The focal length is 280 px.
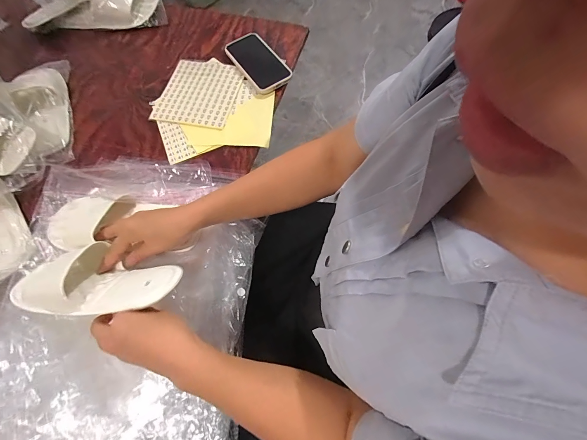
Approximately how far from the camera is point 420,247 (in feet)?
0.645

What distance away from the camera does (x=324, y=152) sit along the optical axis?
1.358 feet

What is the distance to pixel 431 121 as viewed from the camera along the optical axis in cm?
22.2

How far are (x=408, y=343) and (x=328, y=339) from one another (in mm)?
104

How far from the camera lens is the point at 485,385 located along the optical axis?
0.435 ft

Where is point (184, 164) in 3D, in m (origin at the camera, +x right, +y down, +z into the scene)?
(-0.201, -0.103, 0.518)

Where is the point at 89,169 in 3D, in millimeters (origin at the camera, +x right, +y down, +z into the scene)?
(-377, -94, 519)

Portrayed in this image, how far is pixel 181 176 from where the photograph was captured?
50.8cm

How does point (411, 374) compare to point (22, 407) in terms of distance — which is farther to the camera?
point (22, 407)

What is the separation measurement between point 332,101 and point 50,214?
129.0 cm

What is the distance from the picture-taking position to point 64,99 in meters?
0.582

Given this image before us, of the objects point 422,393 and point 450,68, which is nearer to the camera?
point 422,393

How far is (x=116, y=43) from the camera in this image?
0.671 meters

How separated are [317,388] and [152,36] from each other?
32.12 inches

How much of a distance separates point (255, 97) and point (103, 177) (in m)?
0.327

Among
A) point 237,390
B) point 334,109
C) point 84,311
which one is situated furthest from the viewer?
point 334,109

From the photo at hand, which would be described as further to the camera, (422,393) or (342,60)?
(342,60)

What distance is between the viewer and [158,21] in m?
0.691

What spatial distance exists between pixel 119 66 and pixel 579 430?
2.778 feet

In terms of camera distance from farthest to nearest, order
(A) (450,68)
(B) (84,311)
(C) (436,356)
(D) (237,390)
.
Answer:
(B) (84,311) → (D) (237,390) → (A) (450,68) → (C) (436,356)

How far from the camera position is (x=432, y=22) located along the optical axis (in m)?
1.625

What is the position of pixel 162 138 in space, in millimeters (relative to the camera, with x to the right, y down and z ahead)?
(-258, -161, 554)

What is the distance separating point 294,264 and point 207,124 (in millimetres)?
326
